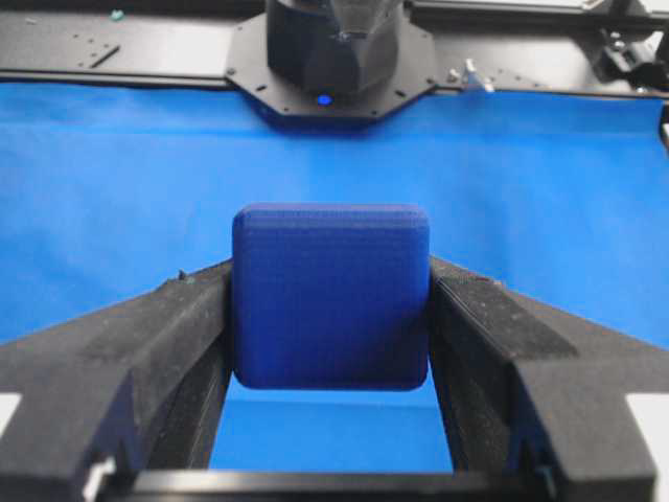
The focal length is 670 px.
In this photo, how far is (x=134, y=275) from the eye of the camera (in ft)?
1.604

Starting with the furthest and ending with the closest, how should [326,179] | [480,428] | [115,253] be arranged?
[326,179] > [115,253] > [480,428]

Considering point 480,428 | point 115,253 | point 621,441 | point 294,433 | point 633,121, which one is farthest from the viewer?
point 633,121

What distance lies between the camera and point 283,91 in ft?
1.971

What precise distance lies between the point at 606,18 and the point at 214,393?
0.740 metres

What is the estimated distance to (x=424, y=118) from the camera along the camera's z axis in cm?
60.8

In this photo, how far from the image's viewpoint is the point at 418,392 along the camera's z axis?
1.416 ft

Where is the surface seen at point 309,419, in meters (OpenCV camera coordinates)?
(-0.008, 0.109, 0.416)

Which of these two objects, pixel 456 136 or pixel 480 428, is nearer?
pixel 480 428

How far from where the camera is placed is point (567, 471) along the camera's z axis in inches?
3.32

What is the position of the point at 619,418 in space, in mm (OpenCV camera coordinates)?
(39, 23, 88)

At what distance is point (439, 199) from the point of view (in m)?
0.551

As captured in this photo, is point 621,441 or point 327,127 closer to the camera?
point 621,441

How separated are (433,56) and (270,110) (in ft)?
0.583

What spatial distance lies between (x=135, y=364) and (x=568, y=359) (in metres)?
0.062

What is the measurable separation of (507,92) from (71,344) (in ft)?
1.889

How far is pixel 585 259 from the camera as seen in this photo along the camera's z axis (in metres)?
0.513

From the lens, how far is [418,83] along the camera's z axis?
24.40 inches

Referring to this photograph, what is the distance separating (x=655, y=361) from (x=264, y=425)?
344mm

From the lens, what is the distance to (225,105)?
613 mm

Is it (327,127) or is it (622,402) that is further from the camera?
(327,127)

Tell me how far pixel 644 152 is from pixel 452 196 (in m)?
0.194

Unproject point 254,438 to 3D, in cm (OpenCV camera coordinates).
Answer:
(-4.2, 11.8, 40.6)
